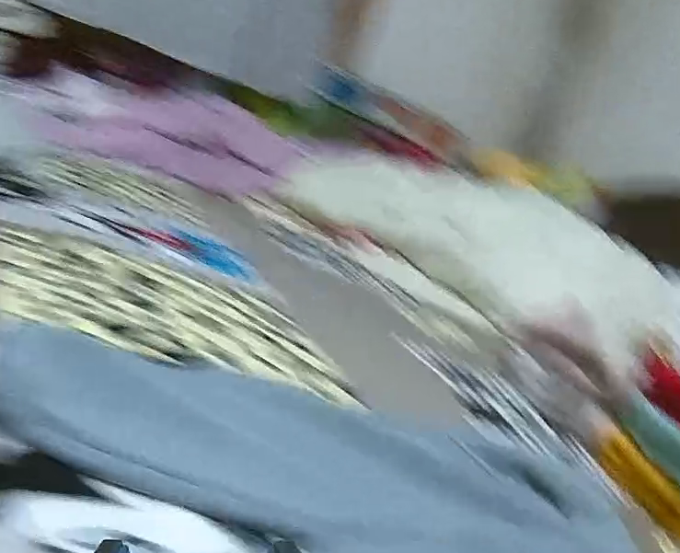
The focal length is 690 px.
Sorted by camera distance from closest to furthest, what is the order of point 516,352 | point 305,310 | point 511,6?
point 305,310, point 516,352, point 511,6

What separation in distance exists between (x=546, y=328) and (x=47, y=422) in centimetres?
74.2

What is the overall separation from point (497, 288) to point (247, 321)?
2.180 ft

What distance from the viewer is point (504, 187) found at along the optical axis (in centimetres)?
151.5

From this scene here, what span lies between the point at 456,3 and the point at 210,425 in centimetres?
198.9

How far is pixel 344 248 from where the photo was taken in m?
1.32

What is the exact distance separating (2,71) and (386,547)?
4.253 ft

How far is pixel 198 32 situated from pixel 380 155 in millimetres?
663

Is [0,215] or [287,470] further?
[0,215]

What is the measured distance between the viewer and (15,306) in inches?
17.90

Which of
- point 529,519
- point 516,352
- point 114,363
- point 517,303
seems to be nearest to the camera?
point 114,363

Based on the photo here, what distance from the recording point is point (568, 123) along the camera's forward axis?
2.22m

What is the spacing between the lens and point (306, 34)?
181.1 cm

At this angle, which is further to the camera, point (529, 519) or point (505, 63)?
point (505, 63)

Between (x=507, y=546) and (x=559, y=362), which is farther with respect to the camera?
(x=559, y=362)

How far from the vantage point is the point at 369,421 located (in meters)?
0.48

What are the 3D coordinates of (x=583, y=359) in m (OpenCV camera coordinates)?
(0.306, 0.091, 0.815)

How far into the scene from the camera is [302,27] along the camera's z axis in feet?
5.89

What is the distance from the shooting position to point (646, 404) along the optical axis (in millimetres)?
732

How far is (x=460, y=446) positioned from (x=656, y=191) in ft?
5.09

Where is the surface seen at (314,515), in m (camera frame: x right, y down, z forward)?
(-0.011, 0.122, 0.339)

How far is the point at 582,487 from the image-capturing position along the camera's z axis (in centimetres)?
51.9

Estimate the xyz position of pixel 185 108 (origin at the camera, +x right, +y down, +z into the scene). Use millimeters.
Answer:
(-344, -400, 1542)
